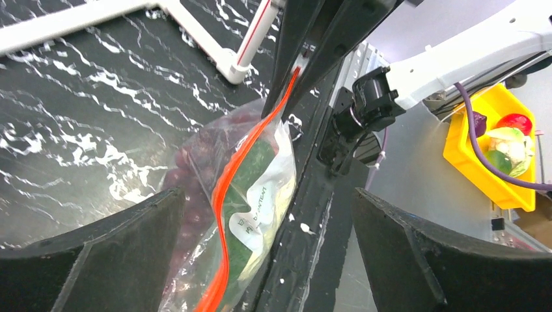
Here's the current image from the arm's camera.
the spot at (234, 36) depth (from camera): 54.3 centimetres
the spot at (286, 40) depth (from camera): 18.5 centimetres
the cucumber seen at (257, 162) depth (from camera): 21.2 centimetres
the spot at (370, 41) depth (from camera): 72.0 centimetres
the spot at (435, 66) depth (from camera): 39.4 centimetres
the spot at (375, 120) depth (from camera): 46.9 centimetres
